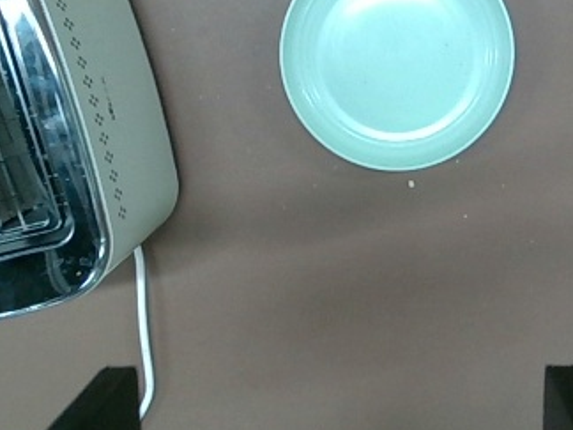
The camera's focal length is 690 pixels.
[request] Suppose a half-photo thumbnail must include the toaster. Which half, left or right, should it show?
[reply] Left
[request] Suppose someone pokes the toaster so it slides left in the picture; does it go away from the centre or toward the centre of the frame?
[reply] Away from the centre
